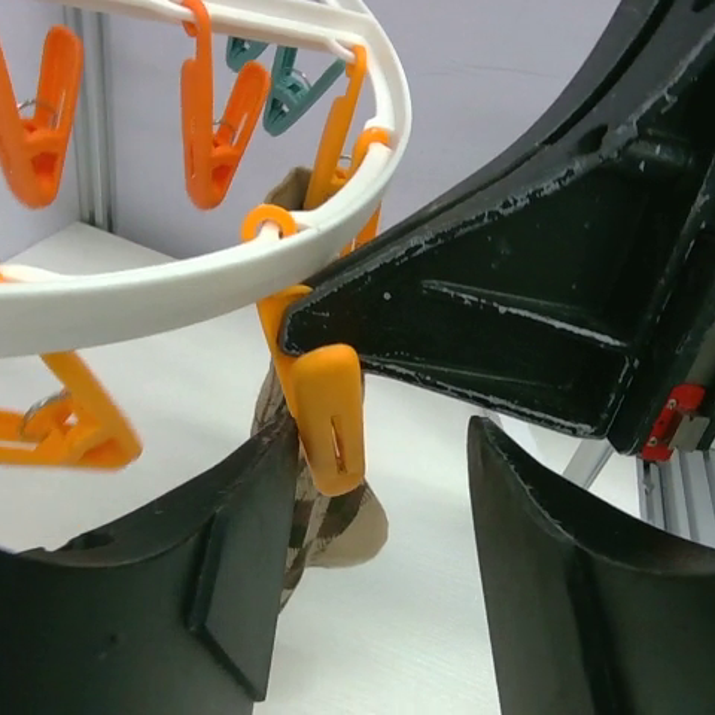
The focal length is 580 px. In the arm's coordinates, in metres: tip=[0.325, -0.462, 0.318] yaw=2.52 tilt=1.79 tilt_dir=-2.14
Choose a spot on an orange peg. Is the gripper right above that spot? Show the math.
Orange peg: at (325, 425)
Going straight down, the gripper lands at: (380, 433)
Offset right in the image ≈ -0.015 m
Offset up in the image ≈ -0.014 m
Image right, in the arm's axes = (cos(yaw), sin(yaw)) = (cos(2.52), sin(2.52)) = (-0.813, 0.582)
Image up, in the arm's axes = (-sin(yaw), cos(yaw)) = (-0.582, -0.813)
Move = offset right · image right + offset up · image up = -0.015 · (-0.813, 0.582) + (-0.014) · (-0.582, -0.813) = (0.020, 0.003) m
Goal = tip + move = (0.325, -0.462) + (0.020, 0.003) = (0.345, -0.459) m
Distance to move = √(0.020² + 0.003²) = 0.02022 m
Lined up (within 0.02 m)? 0.02022 ≥ 0.02, so no
